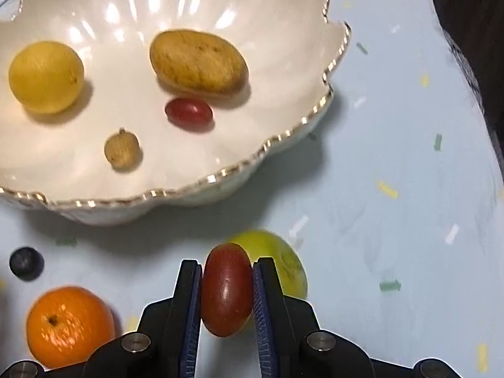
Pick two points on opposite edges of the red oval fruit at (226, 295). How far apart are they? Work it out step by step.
Physical size: about 3.0 cm
Edge pixels: (226, 243), (226, 336)
Size in the image = 336 - 243 = 93 px
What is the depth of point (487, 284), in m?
0.174
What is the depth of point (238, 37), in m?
0.296
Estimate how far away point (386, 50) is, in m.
0.293
